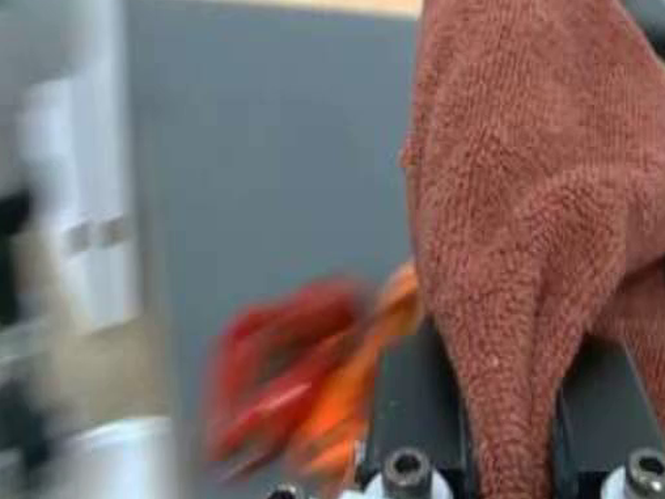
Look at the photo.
1. How much farther from the viewer is the point at (229, 211) than the towel at pixel (543, 160)?
The gap is 23.7 cm.
2. Quick one: depth of the point at (430, 341)?
About 11.7 cm from the camera.
3. What's the camera's distance to the point at (283, 191)?
The camera is 37.5 cm from the point at (283, 191).
4. Which is the more faraway one, the point at (592, 443) or the point at (537, 34)?
The point at (537, 34) is more distant.
5. From this vantage point, how far off is the point at (610, 368)?
Close to 10.3 cm.
6. Depth to the point at (450, 169), please.
Maybe 12.0 cm.
